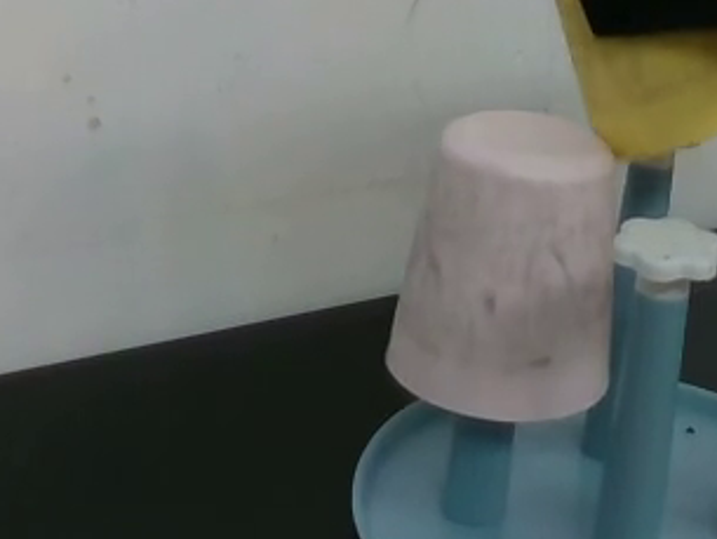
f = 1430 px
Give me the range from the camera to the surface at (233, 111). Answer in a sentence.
The image puts the surface at (233, 111) at a depth of 622 millimeters.

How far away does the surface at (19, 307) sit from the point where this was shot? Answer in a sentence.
In camera coordinates, the surface at (19, 307) has a depth of 611 millimeters.

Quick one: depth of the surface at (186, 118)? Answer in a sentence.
The image puts the surface at (186, 118) at a depth of 613 millimeters.

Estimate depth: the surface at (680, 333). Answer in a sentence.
From the viewpoint of this photo, the surface at (680, 333) is 446 millimeters away.

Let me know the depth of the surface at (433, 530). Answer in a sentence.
From the lens, the surface at (433, 530) is about 515 millimeters away.

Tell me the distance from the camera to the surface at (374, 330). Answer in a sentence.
The z-distance from the camera to the surface at (374, 330) is 674 millimeters.

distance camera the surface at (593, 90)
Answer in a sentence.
From the lens, the surface at (593, 90) is about 461 millimeters away.

